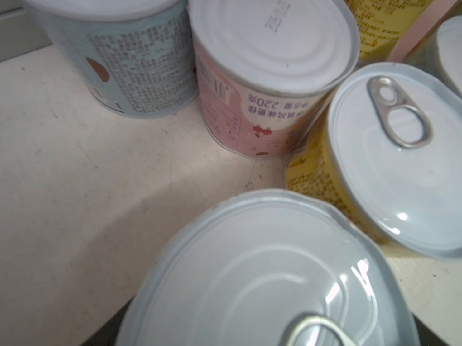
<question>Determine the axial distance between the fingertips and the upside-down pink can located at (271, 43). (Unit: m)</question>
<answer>0.036 meters</answer>
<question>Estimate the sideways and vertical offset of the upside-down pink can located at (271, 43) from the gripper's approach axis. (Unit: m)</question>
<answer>right by 0.005 meters, up by 0.090 meters</answer>
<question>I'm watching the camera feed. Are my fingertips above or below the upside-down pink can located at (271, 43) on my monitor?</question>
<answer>below</answer>
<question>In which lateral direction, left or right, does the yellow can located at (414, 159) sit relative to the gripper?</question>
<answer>right</answer>
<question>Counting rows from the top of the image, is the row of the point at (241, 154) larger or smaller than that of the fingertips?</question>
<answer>smaller</answer>
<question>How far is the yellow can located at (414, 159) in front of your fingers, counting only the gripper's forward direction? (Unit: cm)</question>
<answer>0.9 centimeters</answer>
